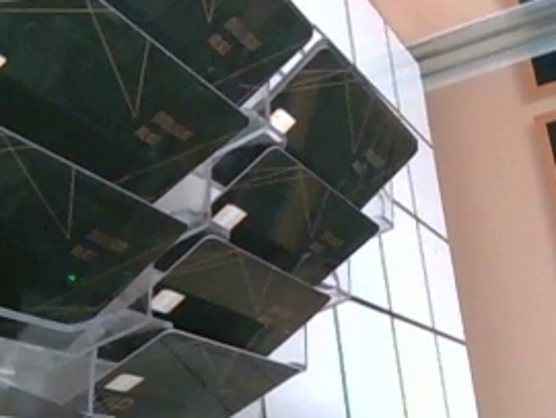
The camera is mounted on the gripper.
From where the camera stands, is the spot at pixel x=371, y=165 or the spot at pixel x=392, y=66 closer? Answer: the spot at pixel x=371, y=165
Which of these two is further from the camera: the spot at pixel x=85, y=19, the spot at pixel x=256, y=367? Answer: the spot at pixel x=256, y=367
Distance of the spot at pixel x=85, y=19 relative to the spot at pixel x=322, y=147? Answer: 4.5 in
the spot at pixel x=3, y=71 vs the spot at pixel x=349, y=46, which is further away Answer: the spot at pixel x=349, y=46
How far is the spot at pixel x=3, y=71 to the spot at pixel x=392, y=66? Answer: 23.9 in
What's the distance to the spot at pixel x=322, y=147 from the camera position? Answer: 11.1 in
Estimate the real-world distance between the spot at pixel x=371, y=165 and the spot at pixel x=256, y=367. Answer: 3.4 in
